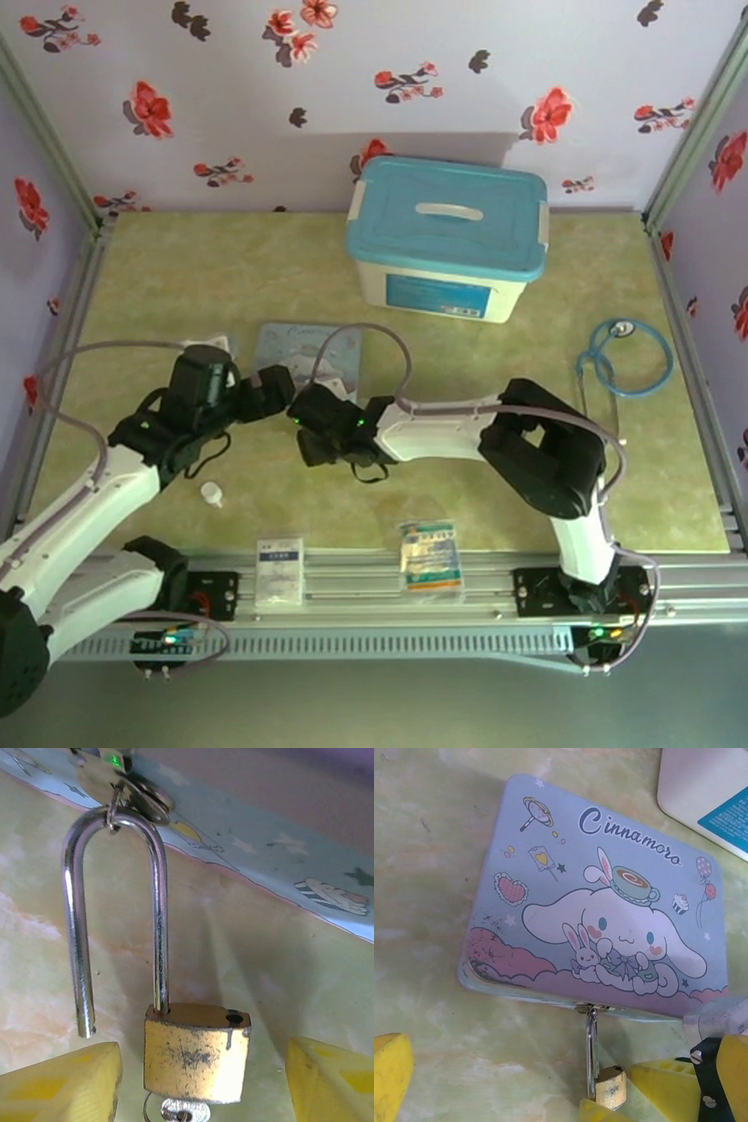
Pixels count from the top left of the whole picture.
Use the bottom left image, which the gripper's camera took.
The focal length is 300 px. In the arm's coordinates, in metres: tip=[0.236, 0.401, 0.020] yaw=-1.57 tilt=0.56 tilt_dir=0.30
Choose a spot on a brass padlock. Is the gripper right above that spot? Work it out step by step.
Brass padlock: pixel (195, 1055)
Where the gripper would land: (203, 1054)
Offset right in the picture: about 0.000 m
Offset up in the picture: about 0.002 m
Picture right, in the arm's axes = (cos(yaw), sin(yaw)) = (cos(-1.57), sin(-1.57)) = (0.001, -1.000)
Picture up, in the arm's axes = (-sin(yaw), cos(yaw)) = (1.000, 0.001)
Move = offset right * picture right + offset up * picture up = 0.000 * (0.001, -1.000) + 0.002 * (1.000, 0.001) = (0.002, 0.000) m
Goal = tip + move = (0.236, 0.401) + (0.002, 0.000) = (0.238, 0.401) m
Length of the move = sqrt(0.002^2 + 0.000^2) = 0.002 m
Lined up (within 0.02 m)? 0.002 < 0.02, so yes
